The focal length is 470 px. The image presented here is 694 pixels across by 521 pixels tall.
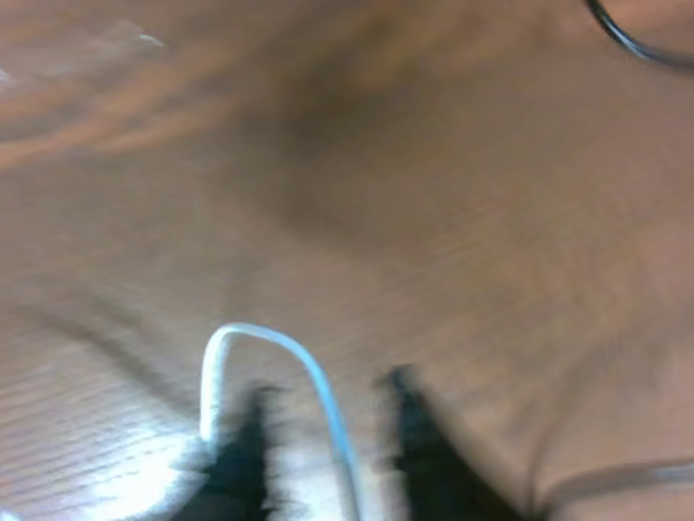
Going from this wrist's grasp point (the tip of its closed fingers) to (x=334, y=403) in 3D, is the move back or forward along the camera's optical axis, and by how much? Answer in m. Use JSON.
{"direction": "forward", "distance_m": 0.123}

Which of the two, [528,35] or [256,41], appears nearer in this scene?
[256,41]

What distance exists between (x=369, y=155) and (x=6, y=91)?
16.3 cm

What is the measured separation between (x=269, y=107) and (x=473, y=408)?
171mm

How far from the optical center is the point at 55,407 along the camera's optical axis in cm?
19.8

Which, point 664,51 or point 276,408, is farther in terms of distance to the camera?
point 664,51

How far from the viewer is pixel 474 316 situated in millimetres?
229

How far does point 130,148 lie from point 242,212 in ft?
0.186

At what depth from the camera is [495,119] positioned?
0.755 ft

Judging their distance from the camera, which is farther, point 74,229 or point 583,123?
point 583,123

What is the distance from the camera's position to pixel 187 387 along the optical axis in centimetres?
20.7

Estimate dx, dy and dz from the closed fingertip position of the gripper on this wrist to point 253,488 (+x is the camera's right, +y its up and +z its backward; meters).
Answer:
(-0.010, -0.003, 0.019)

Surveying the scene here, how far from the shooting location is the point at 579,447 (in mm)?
237

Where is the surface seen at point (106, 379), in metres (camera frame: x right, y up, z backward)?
(-0.107, -0.053, -0.201)

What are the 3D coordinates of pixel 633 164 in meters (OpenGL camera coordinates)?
(0.144, 0.048, -0.242)

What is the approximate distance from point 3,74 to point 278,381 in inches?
7.14

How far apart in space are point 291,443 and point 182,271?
9.3cm

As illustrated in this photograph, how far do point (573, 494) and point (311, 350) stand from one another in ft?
0.490

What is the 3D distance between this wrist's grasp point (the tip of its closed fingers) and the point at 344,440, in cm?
13.3

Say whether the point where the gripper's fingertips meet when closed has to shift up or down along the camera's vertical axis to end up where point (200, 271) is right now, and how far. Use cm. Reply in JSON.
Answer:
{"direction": "up", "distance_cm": 3.0}

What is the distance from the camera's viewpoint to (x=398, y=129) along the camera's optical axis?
22.3 centimetres

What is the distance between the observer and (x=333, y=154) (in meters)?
0.218

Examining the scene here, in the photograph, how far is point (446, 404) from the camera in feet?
0.743

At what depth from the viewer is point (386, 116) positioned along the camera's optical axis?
0.728ft

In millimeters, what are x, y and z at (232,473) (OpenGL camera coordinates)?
(-16, -31, -66)
